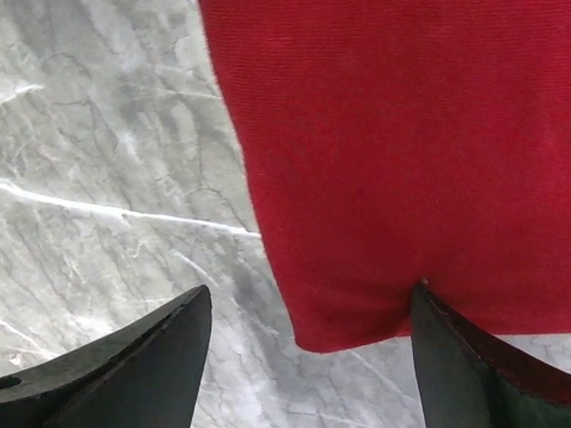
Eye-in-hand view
Pixel (x=238, y=140) appears at a camera distance of 5.6 in.
Pixel (x=531, y=83) appears at a camera distance of 4.4 in.
Pixel (x=54, y=80) appears at a camera distance of 5.9 in.
Pixel (x=79, y=6) appears at a camera distance of 5.5 in.
Pixel (x=298, y=210) appears at a camera distance of 5.6 in.
Pixel (x=114, y=178) appears at a camera distance of 6.3 in.
From where the picture was taken, pixel (x=281, y=65) is about 4.9 in away.
